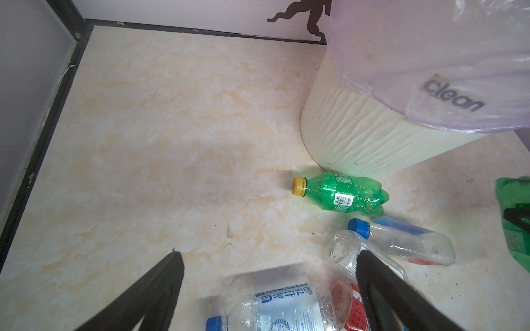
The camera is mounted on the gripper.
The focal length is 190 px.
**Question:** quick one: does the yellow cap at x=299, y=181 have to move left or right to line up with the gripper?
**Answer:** Left

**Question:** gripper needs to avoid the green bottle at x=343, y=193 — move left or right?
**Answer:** Left

